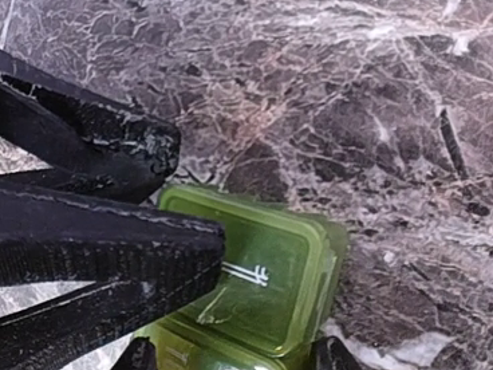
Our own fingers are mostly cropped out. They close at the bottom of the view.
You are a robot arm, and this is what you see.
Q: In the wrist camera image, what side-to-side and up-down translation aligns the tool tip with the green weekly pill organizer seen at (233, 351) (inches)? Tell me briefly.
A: Go 0.0 in to the left and 0.4 in up.
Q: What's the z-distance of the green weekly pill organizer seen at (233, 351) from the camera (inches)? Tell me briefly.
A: That's 3.3 in.
